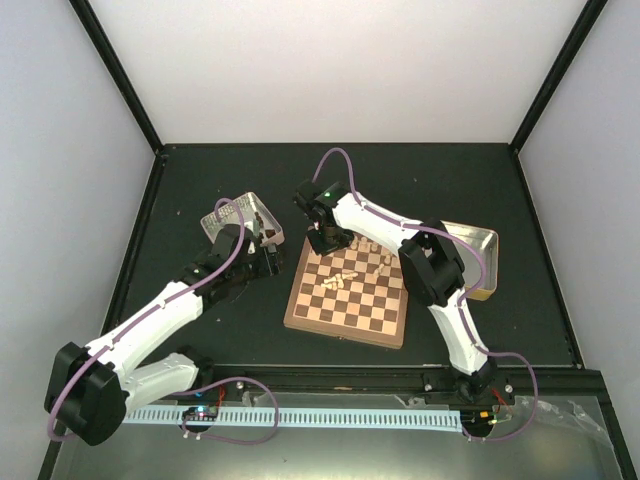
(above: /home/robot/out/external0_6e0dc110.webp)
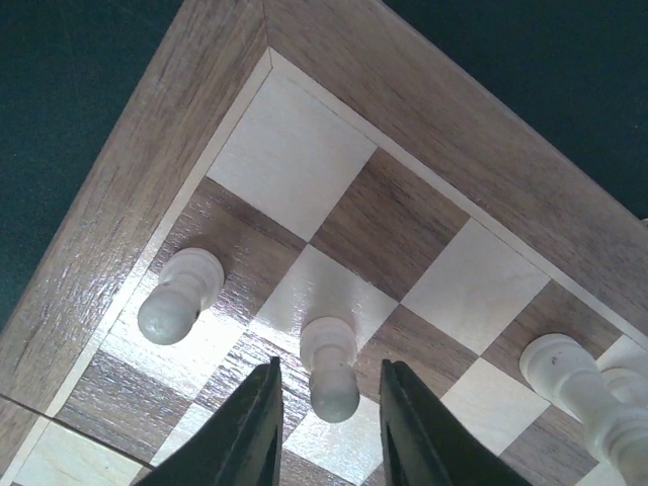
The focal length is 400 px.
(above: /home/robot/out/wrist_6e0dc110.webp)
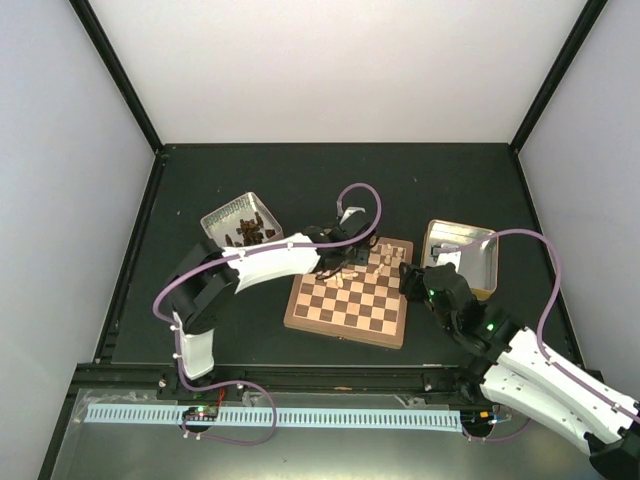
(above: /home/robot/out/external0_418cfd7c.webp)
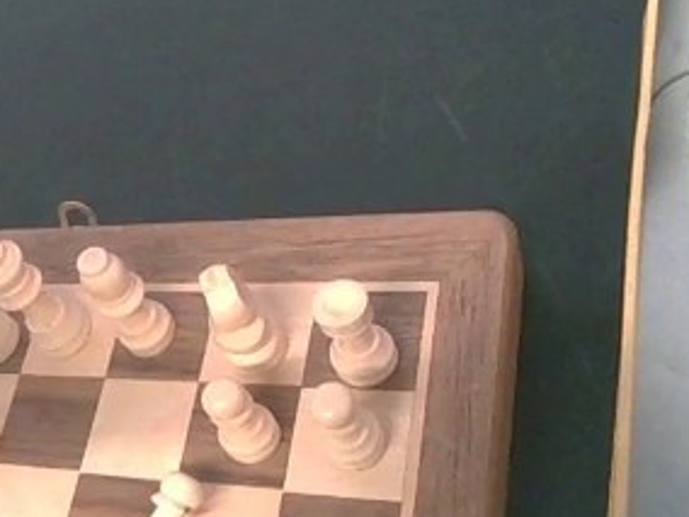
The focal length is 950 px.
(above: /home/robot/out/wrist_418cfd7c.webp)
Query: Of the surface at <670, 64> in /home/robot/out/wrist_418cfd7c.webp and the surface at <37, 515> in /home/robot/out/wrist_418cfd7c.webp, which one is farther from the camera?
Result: The surface at <670, 64> in /home/robot/out/wrist_418cfd7c.webp
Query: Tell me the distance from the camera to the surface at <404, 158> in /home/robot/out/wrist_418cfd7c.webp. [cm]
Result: ~32.4 cm
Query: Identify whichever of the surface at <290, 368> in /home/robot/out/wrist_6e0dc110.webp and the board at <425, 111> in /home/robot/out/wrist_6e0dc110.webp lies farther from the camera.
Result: The surface at <290, 368> in /home/robot/out/wrist_6e0dc110.webp
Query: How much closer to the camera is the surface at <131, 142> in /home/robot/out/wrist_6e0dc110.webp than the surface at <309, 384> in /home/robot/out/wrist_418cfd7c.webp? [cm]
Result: 16.5 cm
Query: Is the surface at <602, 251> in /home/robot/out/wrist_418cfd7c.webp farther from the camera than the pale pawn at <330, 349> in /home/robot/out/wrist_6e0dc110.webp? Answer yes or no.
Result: Yes
